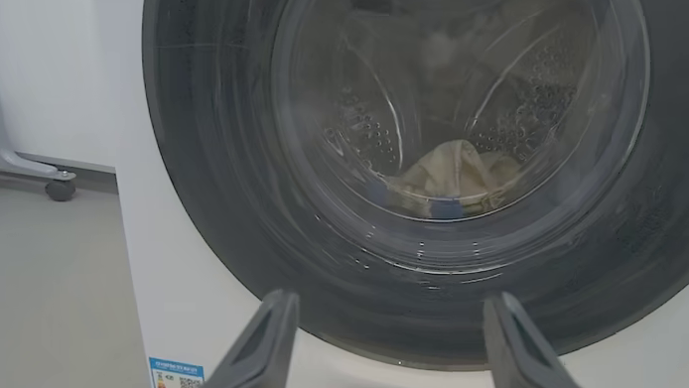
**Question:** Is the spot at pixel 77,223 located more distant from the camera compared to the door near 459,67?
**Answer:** yes

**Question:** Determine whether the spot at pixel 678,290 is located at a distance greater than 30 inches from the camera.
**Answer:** no

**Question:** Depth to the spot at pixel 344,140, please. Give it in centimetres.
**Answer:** 45.5

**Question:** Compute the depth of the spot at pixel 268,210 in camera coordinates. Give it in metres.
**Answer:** 0.437

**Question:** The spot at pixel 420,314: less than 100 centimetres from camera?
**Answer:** yes

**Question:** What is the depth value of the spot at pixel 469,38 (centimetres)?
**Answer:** 40.8

